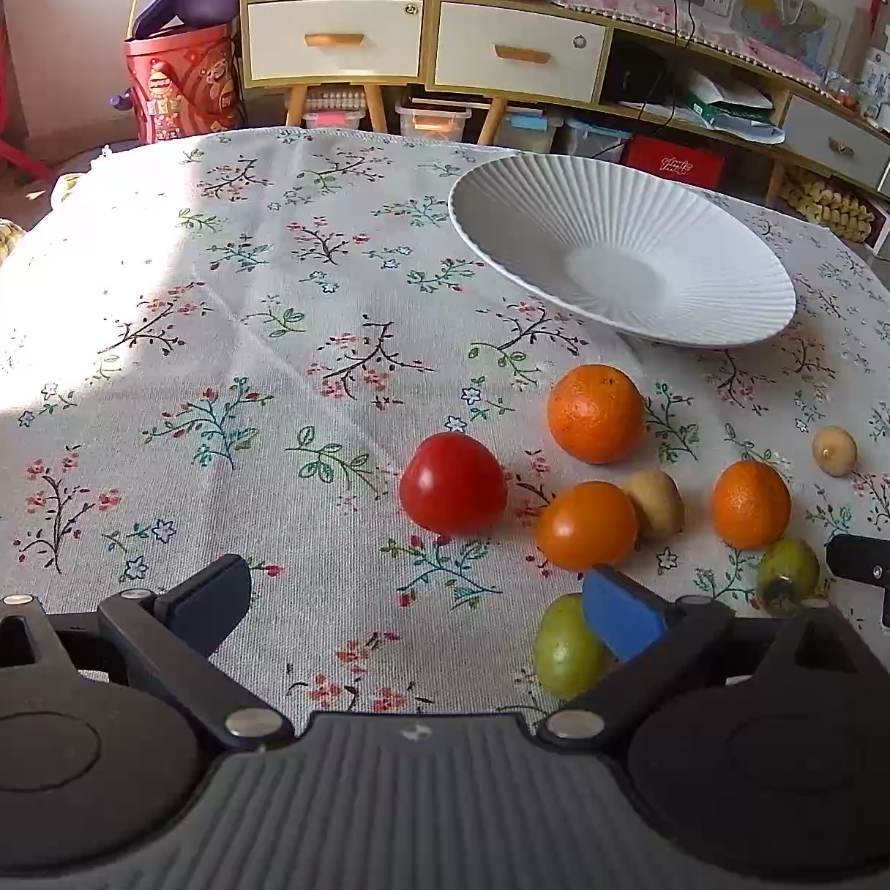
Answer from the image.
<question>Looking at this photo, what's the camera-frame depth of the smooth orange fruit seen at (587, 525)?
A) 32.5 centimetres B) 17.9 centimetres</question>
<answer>B</answer>
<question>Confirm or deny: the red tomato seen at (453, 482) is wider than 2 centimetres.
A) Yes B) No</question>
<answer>A</answer>
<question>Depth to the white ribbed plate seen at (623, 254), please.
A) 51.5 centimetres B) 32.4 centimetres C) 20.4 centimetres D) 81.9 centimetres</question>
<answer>B</answer>
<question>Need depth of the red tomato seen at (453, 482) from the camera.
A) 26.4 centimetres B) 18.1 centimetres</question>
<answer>B</answer>
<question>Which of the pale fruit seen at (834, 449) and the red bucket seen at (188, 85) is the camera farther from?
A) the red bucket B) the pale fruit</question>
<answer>A</answer>
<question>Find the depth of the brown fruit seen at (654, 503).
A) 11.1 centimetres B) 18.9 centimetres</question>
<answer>B</answer>
